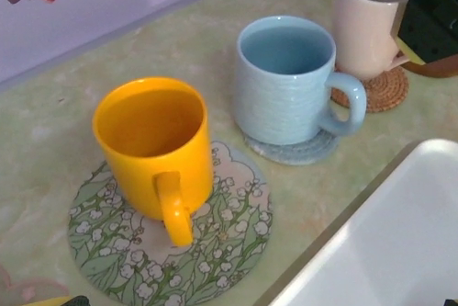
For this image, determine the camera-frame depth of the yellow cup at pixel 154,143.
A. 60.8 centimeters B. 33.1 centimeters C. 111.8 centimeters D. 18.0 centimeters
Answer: B
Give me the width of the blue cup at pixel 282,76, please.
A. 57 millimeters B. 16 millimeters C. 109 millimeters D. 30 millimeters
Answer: C
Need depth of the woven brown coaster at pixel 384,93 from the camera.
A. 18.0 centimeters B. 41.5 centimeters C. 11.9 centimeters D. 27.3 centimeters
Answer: B
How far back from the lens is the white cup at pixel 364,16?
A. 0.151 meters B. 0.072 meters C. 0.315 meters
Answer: C
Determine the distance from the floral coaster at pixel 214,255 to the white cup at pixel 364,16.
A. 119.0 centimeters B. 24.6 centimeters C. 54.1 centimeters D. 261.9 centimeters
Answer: B
